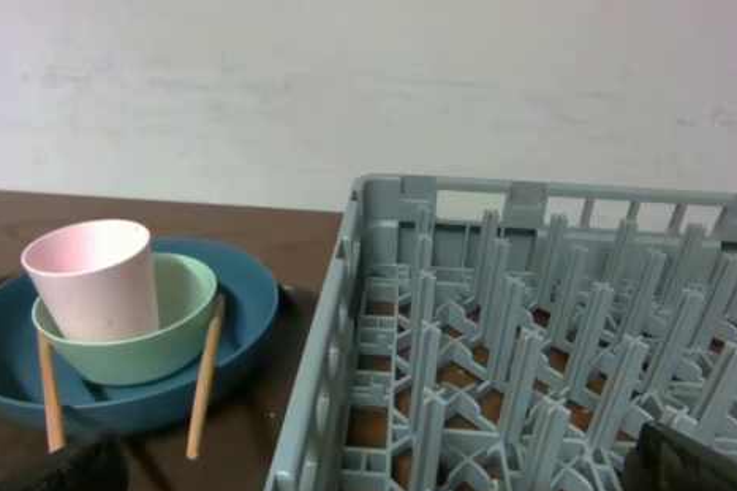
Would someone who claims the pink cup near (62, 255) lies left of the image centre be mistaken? no
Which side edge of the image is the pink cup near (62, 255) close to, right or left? left
